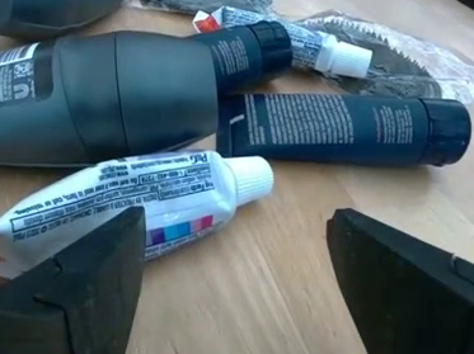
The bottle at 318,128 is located 7.8cm from the end effector's fingertips.
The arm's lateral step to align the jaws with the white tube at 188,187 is 1.3cm to the left.
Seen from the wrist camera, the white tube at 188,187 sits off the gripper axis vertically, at 0.3cm up.
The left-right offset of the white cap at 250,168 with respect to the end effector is 0.8cm to the right.
